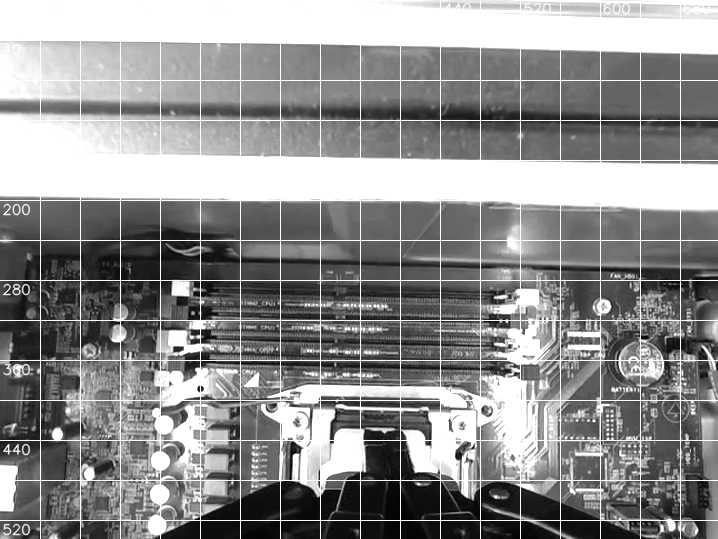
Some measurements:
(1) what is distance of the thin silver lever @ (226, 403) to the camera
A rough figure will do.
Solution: about 19 cm
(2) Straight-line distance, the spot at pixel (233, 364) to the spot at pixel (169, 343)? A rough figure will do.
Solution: about 3 cm
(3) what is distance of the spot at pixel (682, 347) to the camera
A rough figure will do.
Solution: about 20 cm
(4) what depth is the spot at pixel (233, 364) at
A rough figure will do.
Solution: about 20 cm
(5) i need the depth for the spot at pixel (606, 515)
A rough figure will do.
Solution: about 19 cm
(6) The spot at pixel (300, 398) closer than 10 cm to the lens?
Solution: no
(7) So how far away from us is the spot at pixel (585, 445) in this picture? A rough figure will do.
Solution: about 19 cm
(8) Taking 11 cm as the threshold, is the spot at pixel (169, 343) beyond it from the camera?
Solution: yes
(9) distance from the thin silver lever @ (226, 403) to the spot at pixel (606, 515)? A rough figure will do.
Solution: about 17 cm
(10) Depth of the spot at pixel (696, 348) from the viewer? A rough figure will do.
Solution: about 19 cm
